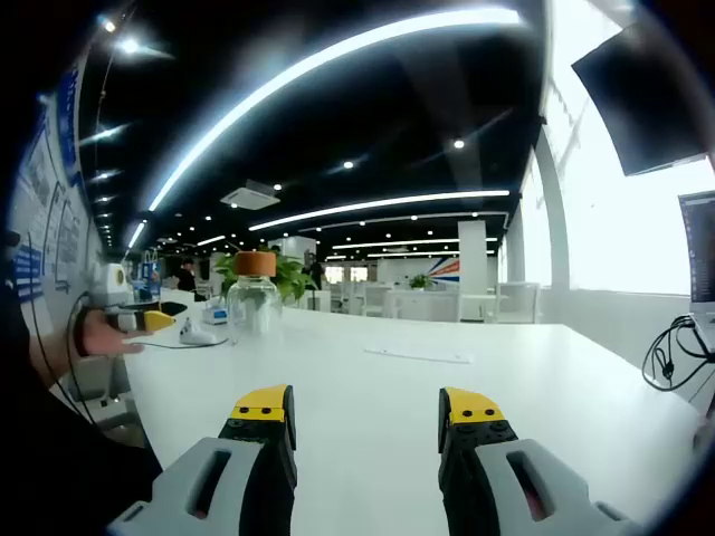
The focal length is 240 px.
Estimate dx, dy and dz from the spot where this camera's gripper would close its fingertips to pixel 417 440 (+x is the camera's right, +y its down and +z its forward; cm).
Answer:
(4.8, 14.2, 10.1)

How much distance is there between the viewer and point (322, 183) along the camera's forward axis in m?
3.830

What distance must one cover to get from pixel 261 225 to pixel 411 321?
4827 mm

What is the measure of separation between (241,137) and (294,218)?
2.490 m

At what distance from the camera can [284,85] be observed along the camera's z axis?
1.459 m

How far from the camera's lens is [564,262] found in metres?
1.653

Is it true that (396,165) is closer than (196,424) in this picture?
No

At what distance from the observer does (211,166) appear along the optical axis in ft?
9.534

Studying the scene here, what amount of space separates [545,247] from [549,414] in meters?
2.830

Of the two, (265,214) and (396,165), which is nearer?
(396,165)

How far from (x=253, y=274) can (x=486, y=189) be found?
4.365 metres

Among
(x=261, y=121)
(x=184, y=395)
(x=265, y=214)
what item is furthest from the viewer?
(x=265, y=214)

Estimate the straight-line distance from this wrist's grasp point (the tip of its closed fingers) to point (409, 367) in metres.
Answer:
0.417

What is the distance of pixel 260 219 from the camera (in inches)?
194.73

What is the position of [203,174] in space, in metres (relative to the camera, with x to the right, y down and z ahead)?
(-2.786, -1.714, 3.050)

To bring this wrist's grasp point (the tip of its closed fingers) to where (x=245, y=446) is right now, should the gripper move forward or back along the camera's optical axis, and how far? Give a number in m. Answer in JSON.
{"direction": "back", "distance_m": 0.074}

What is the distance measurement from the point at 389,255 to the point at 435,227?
1255mm

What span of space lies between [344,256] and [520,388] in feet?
16.951

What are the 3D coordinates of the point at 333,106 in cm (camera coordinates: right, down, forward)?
(-38.1, -187.6, 212.6)

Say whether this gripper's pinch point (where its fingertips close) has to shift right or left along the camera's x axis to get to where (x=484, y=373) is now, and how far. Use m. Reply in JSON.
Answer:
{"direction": "right", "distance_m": 0.235}

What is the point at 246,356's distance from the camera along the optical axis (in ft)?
0.748

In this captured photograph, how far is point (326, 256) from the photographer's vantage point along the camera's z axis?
17.554ft

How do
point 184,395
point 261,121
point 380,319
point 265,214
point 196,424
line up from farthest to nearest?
1. point 265,214
2. point 261,121
3. point 380,319
4. point 184,395
5. point 196,424

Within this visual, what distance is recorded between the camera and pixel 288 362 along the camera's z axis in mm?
508

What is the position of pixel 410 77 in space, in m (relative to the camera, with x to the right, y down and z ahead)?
(0.418, -1.938, 1.689)

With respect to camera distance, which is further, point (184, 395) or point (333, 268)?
point (333, 268)

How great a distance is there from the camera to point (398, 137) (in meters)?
2.677
